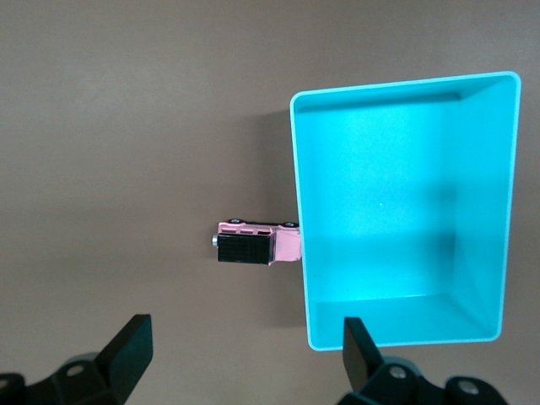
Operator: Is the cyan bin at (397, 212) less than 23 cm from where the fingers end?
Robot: no
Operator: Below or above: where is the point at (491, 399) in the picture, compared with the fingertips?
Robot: below
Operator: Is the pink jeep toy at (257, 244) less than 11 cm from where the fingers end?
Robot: no
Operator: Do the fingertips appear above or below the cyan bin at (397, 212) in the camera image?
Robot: below
